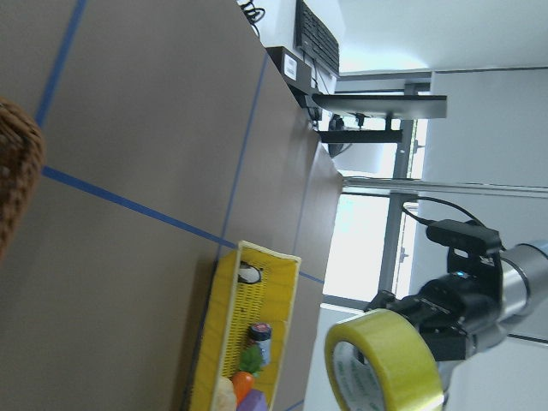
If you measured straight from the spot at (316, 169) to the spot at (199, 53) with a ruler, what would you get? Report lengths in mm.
661mm

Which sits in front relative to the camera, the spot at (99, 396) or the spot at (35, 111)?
The spot at (35, 111)

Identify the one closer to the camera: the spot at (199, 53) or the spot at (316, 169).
The spot at (199, 53)

